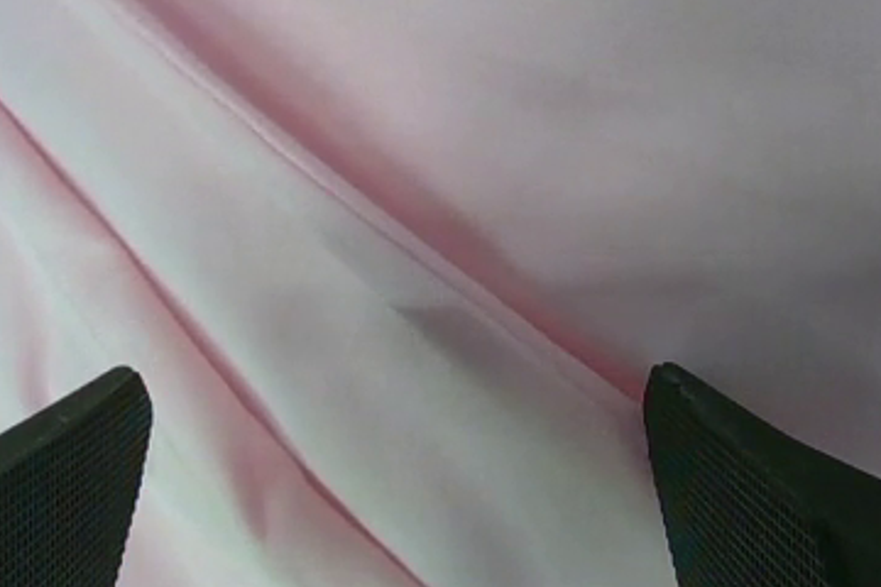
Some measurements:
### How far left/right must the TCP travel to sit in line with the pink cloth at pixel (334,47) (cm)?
Roughly 1.1 cm left for the pink cloth at pixel (334,47).

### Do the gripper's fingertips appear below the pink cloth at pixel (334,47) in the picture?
Yes.

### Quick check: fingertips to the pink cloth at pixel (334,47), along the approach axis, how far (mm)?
Looks like 58 mm.

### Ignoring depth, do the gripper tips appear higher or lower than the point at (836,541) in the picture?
The gripper tips are higher in the picture.

